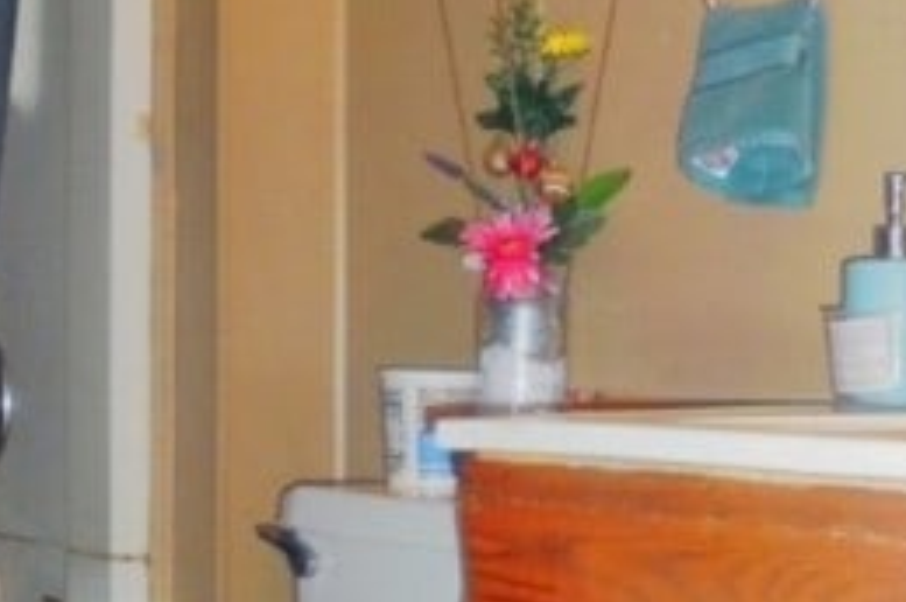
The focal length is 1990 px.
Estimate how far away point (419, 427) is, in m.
1.844
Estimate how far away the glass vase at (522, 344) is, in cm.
178.1
